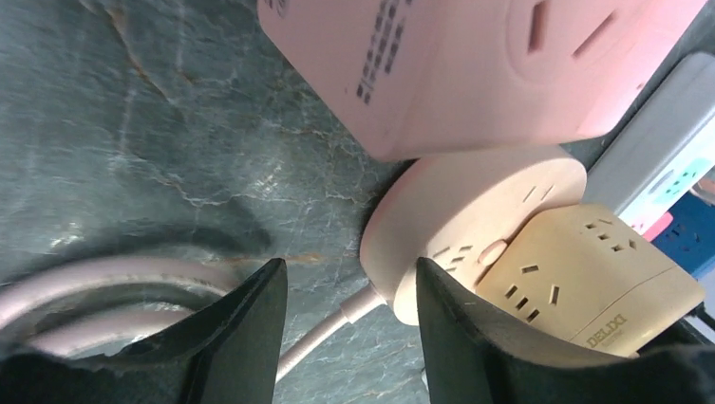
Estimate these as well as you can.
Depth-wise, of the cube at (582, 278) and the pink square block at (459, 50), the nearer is the pink square block.
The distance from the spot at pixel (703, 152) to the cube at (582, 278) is 14.5 cm.
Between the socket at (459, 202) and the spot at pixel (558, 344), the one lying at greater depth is the socket at (459, 202).
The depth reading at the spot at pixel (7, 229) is 9.9 cm.
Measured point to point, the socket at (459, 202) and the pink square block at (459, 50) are 9.1 cm apart.
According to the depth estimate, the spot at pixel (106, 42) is 8.4 cm from the camera.
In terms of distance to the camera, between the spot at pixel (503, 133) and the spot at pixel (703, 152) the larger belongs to the spot at pixel (703, 152).
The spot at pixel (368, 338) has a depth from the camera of 25.2 cm.
